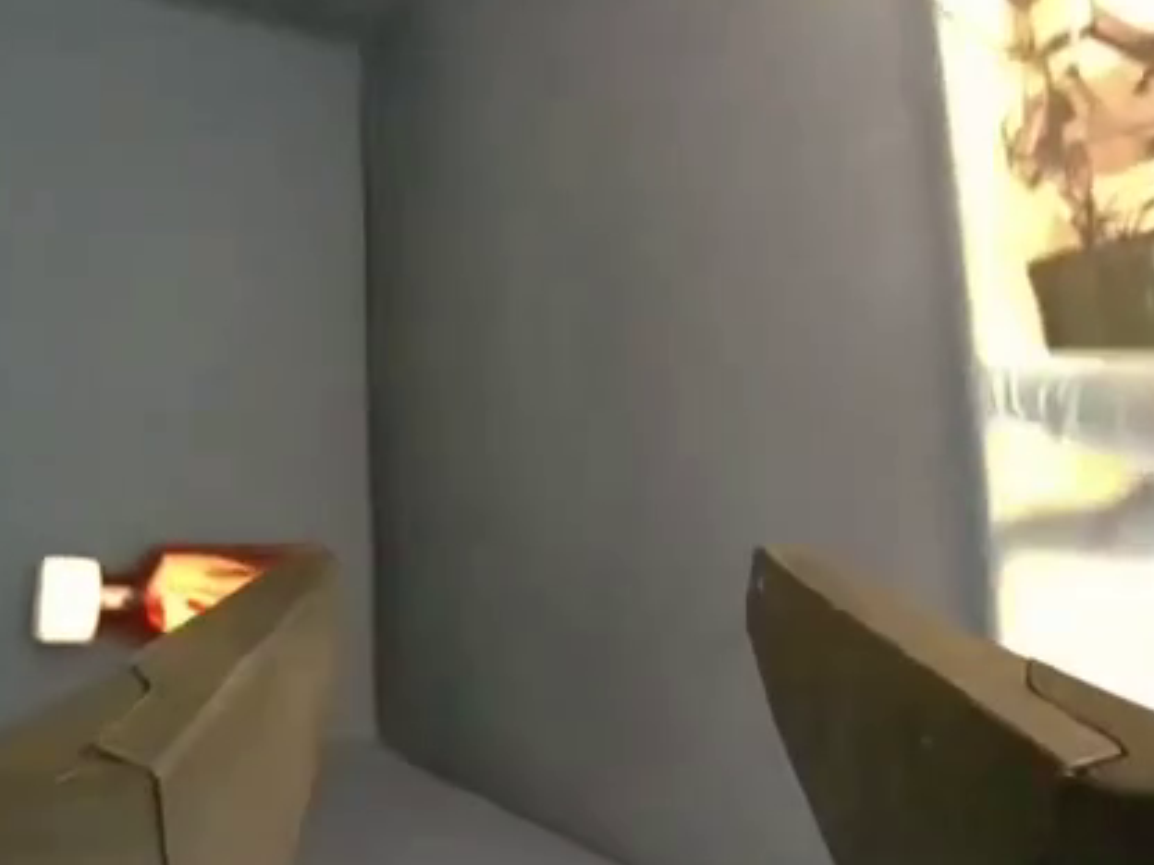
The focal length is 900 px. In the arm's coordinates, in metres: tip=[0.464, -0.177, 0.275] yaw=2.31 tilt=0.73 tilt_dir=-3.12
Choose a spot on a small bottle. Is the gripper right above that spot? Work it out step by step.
Small bottle: at (145, 589)
Spot straight below the gripper: (120, 573)
Offset right in the image ≈ 0.008 m
Offset up in the image ≈ -0.006 m
Image right, in the arm's axes = (cos(yaw), sin(yaw)) = (cos(2.31), sin(2.31)) = (-0.674, 0.739)
Image up, in the arm's axes = (-sin(yaw), cos(yaw)) = (-0.739, -0.674)
Move = offset right * image right + offset up * image up = 0.008 * (-0.674, 0.739) + (-0.006) * (-0.739, -0.674) = (-0.001, 0.010) m
Target = tip + move = (0.464, -0.177) + (-0.001, 0.010) = (0.463, -0.167) m
Distance to move = sqrt((-0.001)^2 + 0.010^2) = 0.010 m
Lined up (within 0.02 m)? 0.010 < 0.02, so yes
